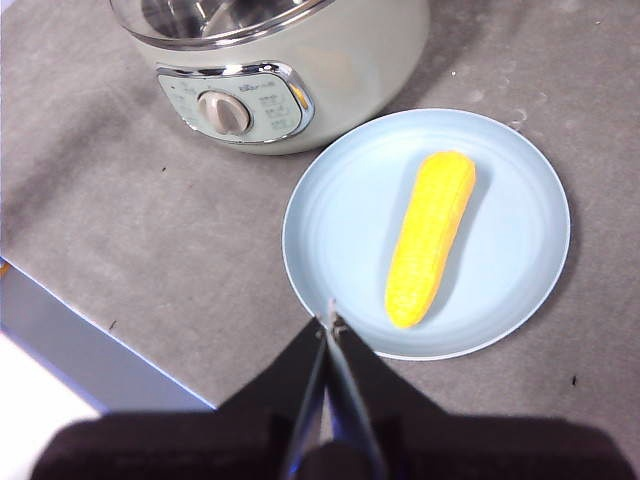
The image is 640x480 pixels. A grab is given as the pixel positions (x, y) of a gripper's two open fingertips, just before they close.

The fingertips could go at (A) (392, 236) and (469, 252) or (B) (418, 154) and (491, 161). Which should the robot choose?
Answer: A

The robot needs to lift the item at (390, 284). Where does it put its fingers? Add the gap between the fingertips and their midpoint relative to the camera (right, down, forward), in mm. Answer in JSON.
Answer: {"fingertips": [[392, 239], [469, 254]], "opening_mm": 56, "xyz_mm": [73, 6, 326]}

